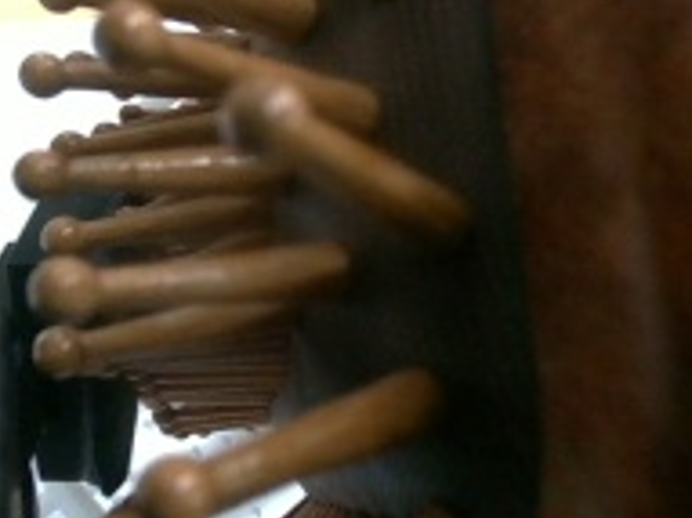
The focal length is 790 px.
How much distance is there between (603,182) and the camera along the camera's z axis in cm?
5.1

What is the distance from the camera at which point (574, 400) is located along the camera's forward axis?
5.5 centimetres

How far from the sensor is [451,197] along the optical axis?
64 millimetres

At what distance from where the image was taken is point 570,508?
2.22 inches

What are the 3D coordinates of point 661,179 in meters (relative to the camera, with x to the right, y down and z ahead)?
(0.018, -0.005, 0.049)

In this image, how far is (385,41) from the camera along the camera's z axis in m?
0.07

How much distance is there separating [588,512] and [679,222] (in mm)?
21

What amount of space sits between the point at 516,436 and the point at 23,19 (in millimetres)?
285

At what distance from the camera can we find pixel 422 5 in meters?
0.06

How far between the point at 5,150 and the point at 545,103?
0.23m

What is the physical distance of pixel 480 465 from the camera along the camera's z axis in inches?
2.58

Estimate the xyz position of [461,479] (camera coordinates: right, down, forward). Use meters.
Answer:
(0.010, 0.019, 0.068)

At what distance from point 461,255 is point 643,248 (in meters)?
0.02

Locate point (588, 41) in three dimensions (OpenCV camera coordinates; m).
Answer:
(0.015, -0.013, 0.051)

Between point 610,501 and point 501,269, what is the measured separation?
0.058 ft

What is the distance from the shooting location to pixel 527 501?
2.46 inches

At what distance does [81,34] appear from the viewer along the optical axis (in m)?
0.30
